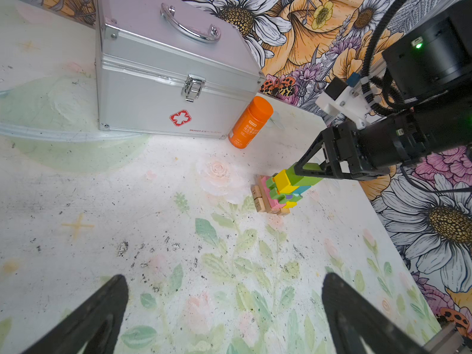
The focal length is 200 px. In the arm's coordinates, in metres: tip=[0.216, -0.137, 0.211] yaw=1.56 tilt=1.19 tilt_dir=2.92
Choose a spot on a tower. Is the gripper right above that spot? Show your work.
Tower: pixel (280, 191)
Spot straight below the gripper: (143, 321)
Offset right in the picture ≈ 0.185 m
Offset up in the picture ≈ 0.182 m
Picture right, in the arm's axes = (cos(yaw), sin(yaw)) = (cos(1.56), sin(1.56)) = (0.011, 1.000)
Picture up, in the arm's axes = (-sin(yaw), cos(yaw)) = (-1.000, 0.011)
Move = offset right × picture right + offset up × picture up = 0.185 × (0.011, 1.000) + 0.182 × (-1.000, 0.011) = (-0.180, 0.187) m
New position = tip + move = (0.216, -0.137) + (-0.180, 0.187) = (0.036, 0.050) m
Length of the move = √((-0.180)² + 0.187²) = 0.260 m
Lined up (within 0.02 m)? 0.260 ≥ 0.02, so no
